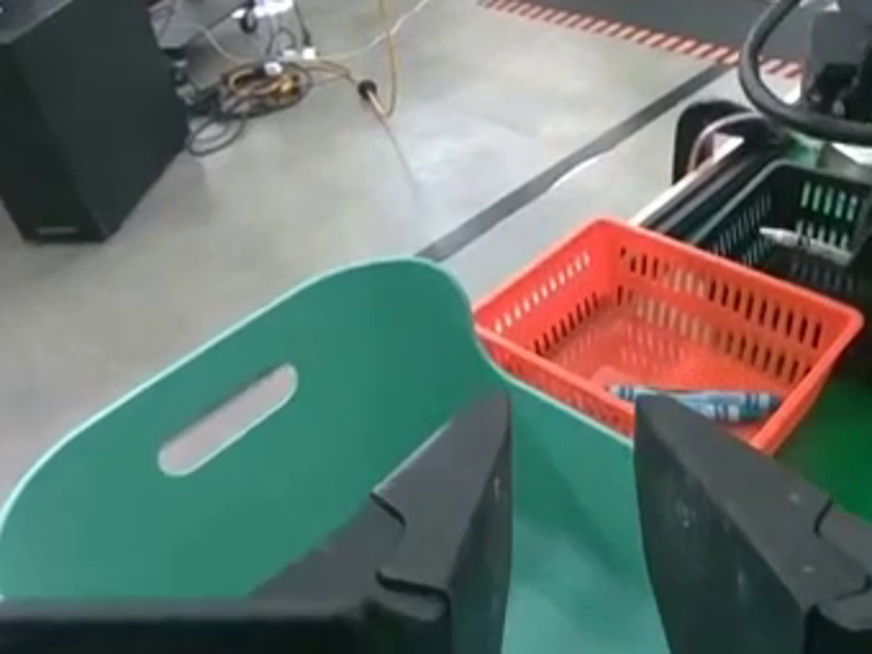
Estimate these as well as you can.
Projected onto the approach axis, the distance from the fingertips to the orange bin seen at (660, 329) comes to 32 cm.
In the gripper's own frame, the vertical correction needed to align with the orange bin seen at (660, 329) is 12 cm down.
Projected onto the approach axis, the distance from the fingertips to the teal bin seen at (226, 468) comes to 18 cm.
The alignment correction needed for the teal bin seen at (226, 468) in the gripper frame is 11 cm to the left and 12 cm down.
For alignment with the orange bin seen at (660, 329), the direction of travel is right.
